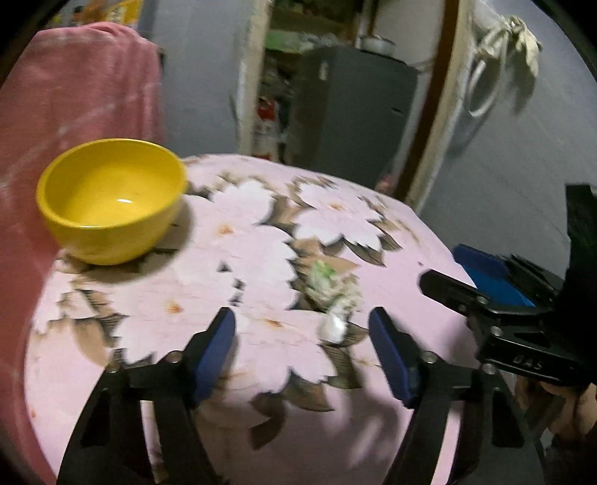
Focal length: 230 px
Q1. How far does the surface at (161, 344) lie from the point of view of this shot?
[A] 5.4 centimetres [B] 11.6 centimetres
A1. [B]

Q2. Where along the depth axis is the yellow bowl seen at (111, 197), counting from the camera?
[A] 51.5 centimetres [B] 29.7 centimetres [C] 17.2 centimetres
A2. [C]

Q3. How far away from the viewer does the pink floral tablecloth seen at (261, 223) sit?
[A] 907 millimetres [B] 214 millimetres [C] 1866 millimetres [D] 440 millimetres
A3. [B]

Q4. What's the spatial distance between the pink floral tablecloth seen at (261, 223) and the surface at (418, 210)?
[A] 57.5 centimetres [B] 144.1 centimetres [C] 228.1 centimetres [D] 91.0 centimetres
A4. [D]

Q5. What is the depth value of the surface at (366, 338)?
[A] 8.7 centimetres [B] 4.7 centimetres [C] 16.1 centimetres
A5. [C]

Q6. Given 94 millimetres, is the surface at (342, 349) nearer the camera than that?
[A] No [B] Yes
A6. [A]

